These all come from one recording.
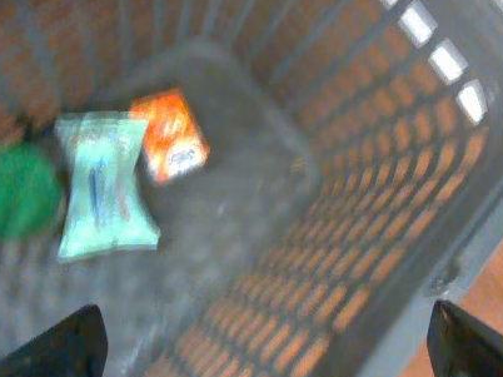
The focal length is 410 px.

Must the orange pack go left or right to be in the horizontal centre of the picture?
right
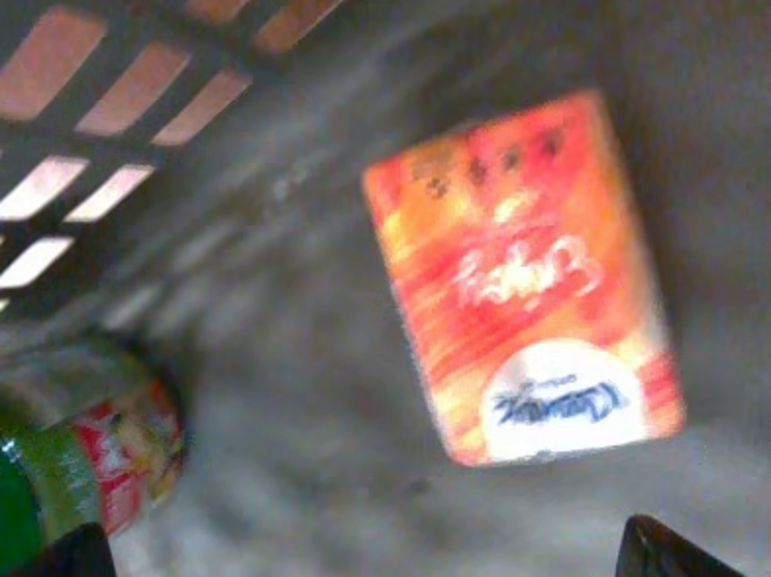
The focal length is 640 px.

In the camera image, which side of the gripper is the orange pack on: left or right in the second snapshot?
right
